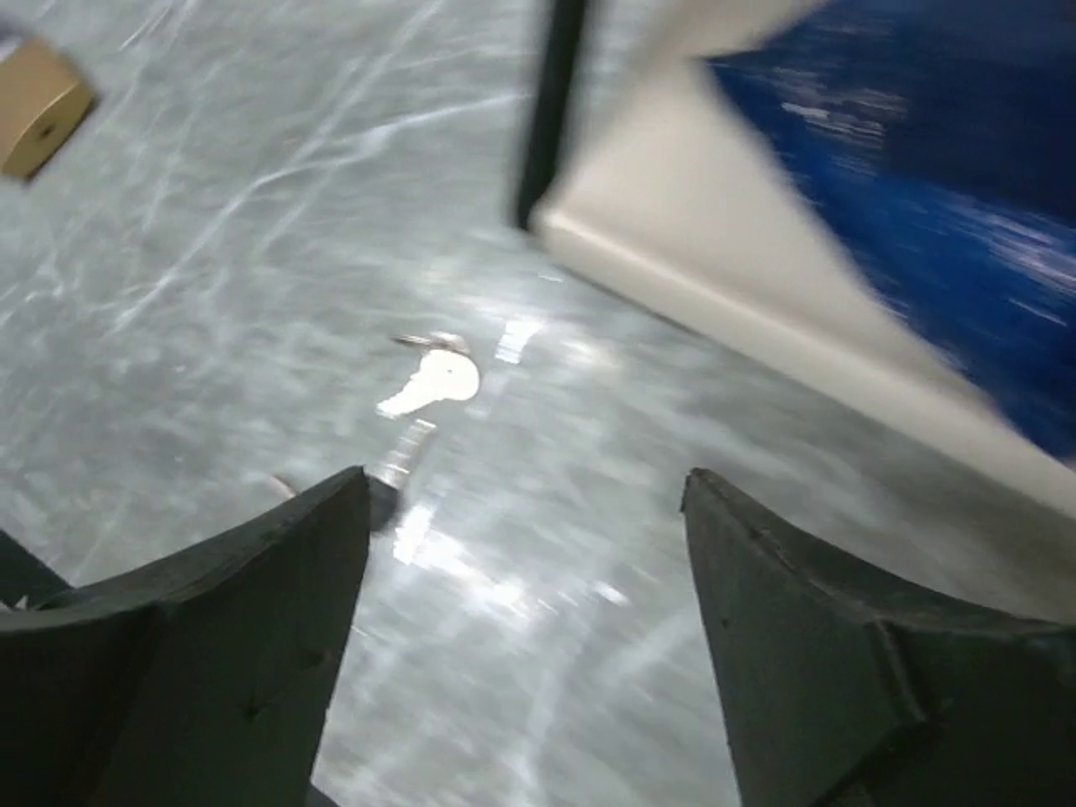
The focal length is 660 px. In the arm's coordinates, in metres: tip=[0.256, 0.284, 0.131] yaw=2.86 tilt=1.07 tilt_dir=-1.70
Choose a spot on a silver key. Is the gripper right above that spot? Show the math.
Silver key: at (431, 380)
Where the gripper would land: (618, 498)
Gap right in the picture: about -0.081 m
Gap up in the picture: about 0.052 m
Picture right, in the arm's axes = (cos(yaw), sin(yaw)) = (cos(2.86), sin(2.86)) = (-0.961, 0.278)
Picture up, in the arm's axes = (-sin(yaw), cos(yaw)) = (-0.278, -0.961)
Move = gap right * picture right + gap up * picture up = -0.081 * (-0.961, 0.278) + 0.052 * (-0.278, -0.961) = (0.063, -0.072) m
Target = tip + move = (0.256, 0.284) + (0.063, -0.072) = (0.319, 0.212) m
Length of the move = sqrt(0.063^2 + (-0.072)^2) = 0.096 m
Lined up (within 0.02 m)? 0.096 >= 0.02, so no
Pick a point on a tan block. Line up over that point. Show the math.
Tan block: at (37, 106)
Where the gripper would land: (618, 498)
Gap right in the picture: about -0.302 m
Gap up in the picture: about 0.206 m
Picture right, in the arm's axes = (cos(yaw), sin(yaw)) = (cos(2.86), sin(2.86)) = (-0.961, 0.278)
Picture up, in the arm's axes = (-sin(yaw), cos(yaw)) = (-0.278, -0.961)
Move = gap right * picture right + gap up * picture up = -0.302 * (-0.961, 0.278) + 0.206 * (-0.278, -0.961) = (0.233, -0.282) m
Target = tip + move = (0.256, 0.284) + (0.233, -0.282) = (0.489, 0.002) m
Length of the move = sqrt(0.233^2 + (-0.282)^2) = 0.366 m
Lined up to begin with (within 0.02 m)? 0.366 >= 0.02, so no
